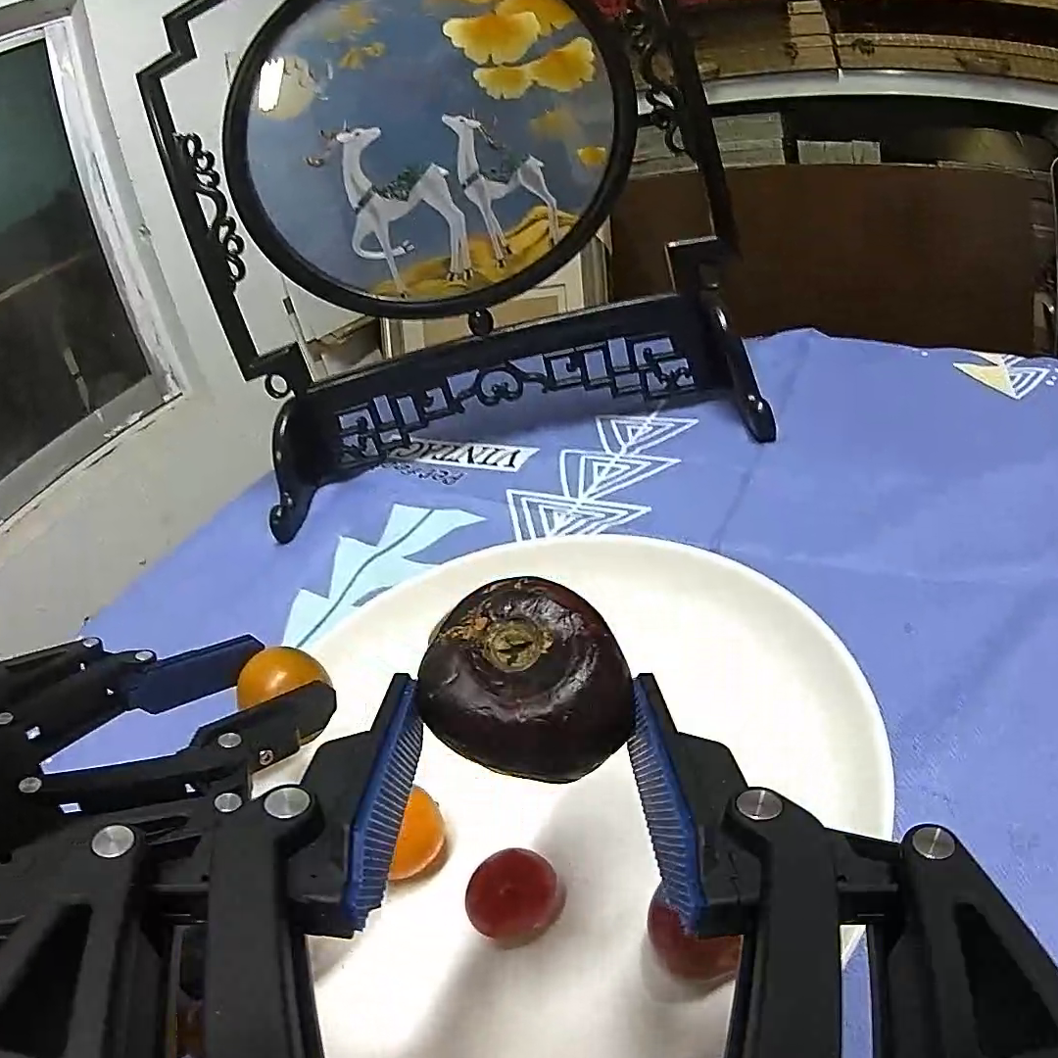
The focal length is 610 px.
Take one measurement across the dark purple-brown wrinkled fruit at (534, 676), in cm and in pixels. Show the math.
Real size ≈ 4.0 cm
Opposite edges: (496, 771), (570, 590)
Size in the image = sqrt((570 - 496)^2 + (771 - 590)^2) = 196 px
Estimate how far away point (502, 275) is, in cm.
41.5
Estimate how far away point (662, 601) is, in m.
0.269
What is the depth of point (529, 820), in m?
0.209
